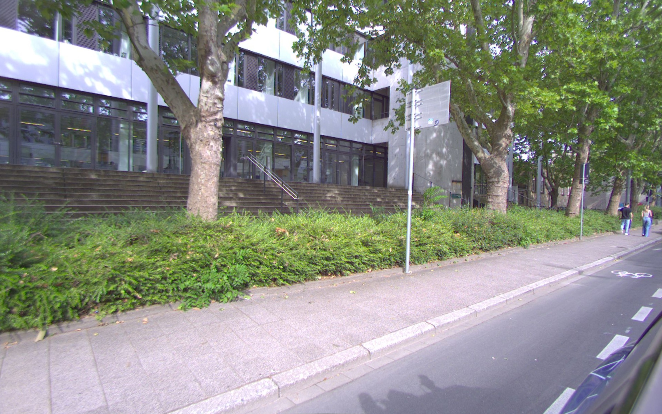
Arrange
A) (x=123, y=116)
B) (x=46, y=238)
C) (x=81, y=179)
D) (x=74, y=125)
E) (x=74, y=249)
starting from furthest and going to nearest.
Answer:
(x=74, y=125)
(x=123, y=116)
(x=81, y=179)
(x=46, y=238)
(x=74, y=249)

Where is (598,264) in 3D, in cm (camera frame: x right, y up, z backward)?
(709, -153, -892)

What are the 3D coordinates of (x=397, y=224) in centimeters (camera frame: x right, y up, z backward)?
(179, -51, -867)

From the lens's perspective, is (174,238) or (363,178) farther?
(363,178)

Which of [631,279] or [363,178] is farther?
[363,178]

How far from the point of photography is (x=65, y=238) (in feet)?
14.7

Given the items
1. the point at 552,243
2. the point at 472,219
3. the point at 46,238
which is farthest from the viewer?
the point at 552,243

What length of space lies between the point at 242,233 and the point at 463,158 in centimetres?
2210

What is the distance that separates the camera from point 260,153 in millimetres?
20741

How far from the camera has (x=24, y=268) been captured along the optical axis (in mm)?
3239

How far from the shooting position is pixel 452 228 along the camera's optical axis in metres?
9.13

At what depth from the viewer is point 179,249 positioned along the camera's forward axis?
4.32 m

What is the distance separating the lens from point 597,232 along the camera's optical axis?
648 inches

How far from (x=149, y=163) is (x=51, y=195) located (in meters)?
3.44

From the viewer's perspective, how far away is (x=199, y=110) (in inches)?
188

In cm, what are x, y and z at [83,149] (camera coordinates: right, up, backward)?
(-3031, 643, -4261)

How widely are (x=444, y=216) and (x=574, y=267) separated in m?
3.27

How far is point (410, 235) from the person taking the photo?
7.47 metres

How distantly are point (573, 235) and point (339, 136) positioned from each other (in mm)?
14148

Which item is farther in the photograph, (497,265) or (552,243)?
(552,243)

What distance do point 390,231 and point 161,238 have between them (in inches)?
180

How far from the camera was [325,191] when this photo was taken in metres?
15.7

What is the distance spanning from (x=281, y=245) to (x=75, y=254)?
2.65m
